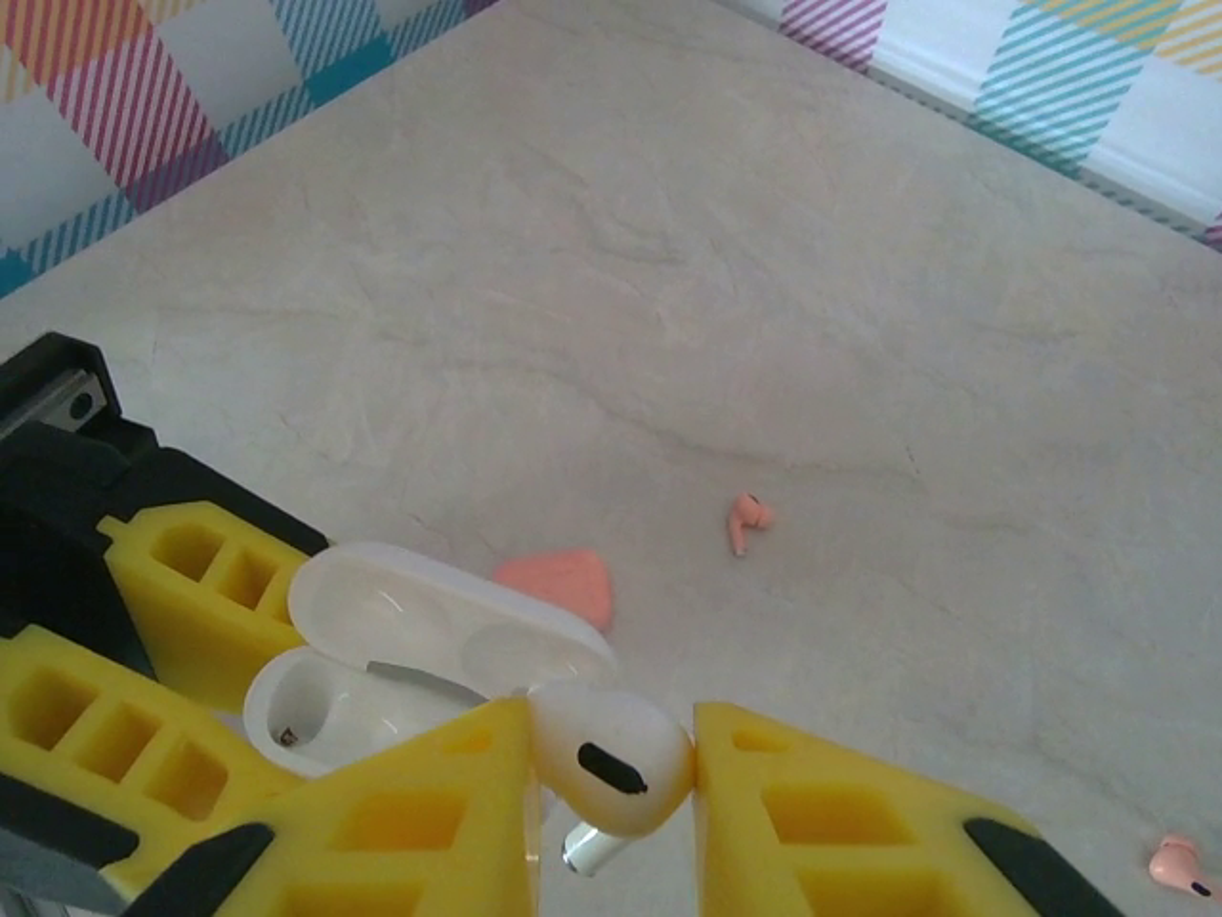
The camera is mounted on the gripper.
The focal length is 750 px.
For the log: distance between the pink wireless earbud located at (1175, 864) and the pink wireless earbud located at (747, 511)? Around 23.0 centimeters.
